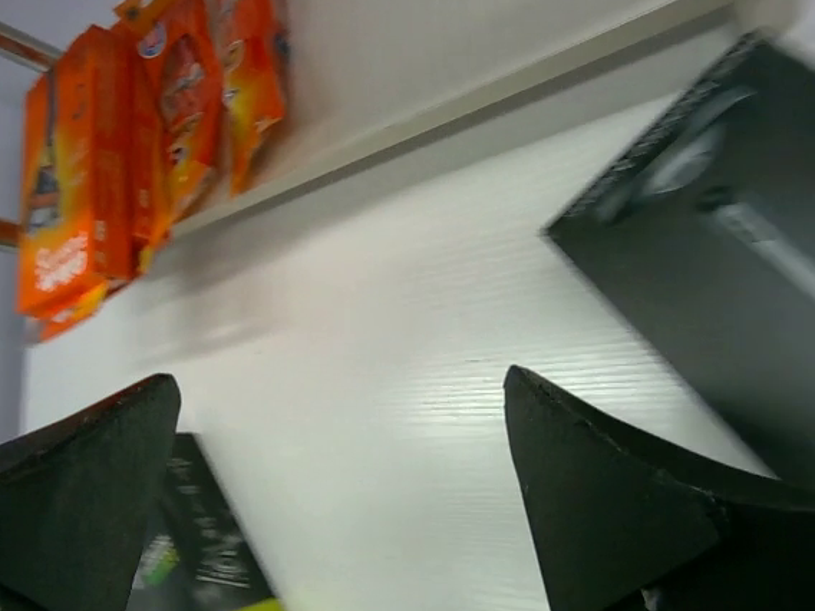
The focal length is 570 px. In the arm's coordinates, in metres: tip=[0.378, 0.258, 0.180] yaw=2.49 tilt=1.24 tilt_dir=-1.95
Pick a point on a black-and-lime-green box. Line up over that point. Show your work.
Black-and-lime-green box: at (201, 598)
Going straight down, the gripper lands at: (550, 421)
Offset right in the image ≈ -0.192 m
Offset up in the image ≈ -0.091 m
Image right, in the arm's axes = (cos(yaw), sin(yaw)) = (cos(2.49), sin(2.49)) = (-0.795, 0.606)
Image up, in the arm's axes = (-sin(yaw), cos(yaw)) = (-0.606, -0.795)
Move = offset right * image right + offset up * image up = -0.192 * (-0.795, 0.606) + (-0.091) * (-0.606, -0.795) = (0.208, -0.044) m
Goal = tip + move = (0.378, 0.258) + (0.208, -0.044) = (0.586, 0.214) m
Distance to move = sqrt(0.208^2 + (-0.044)^2) = 0.213 m
Lined up to begin with (within 0.02 m)? 0.213 >= 0.02, so no
